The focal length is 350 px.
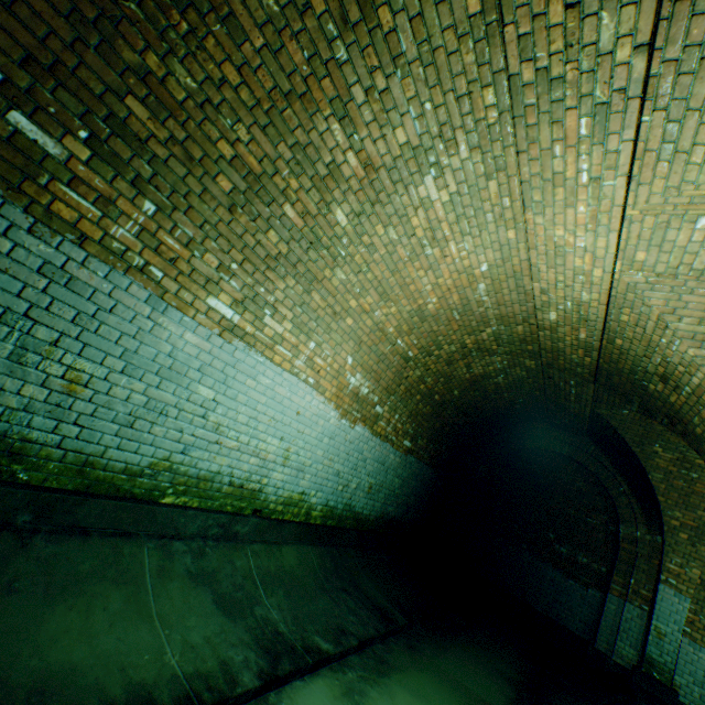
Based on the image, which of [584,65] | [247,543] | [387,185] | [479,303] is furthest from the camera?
[479,303]

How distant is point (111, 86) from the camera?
87.1 inches

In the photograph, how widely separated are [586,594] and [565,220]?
28.5ft

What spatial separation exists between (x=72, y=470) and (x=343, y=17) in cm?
380

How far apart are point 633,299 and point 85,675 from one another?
223 inches

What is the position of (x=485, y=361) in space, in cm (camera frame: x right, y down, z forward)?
(253, 18, 672)

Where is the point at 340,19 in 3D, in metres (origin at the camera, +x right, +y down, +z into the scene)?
(-0.08, -2.31, 2.44)

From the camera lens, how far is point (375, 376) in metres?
5.47

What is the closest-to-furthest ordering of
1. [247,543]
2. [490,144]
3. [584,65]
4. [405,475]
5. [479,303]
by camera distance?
[584,65] → [490,144] → [247,543] → [479,303] → [405,475]

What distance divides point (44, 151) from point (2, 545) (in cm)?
243

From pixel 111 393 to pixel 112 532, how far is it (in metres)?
1.14

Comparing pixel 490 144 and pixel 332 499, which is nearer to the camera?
pixel 490 144

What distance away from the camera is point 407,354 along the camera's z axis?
5711mm

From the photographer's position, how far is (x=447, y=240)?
4.16 meters

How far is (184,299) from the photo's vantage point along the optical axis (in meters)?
2.97

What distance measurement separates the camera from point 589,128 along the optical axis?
2611 mm

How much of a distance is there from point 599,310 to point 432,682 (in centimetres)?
482

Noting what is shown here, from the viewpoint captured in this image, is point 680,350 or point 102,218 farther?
point 680,350

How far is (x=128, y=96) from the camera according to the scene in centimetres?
228

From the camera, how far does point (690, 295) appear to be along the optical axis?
3.61 m

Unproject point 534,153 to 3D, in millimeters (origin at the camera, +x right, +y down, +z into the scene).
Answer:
(1535, -1675, 2969)

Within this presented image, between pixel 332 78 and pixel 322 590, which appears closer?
pixel 332 78

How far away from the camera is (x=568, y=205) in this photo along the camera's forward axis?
10.7 feet
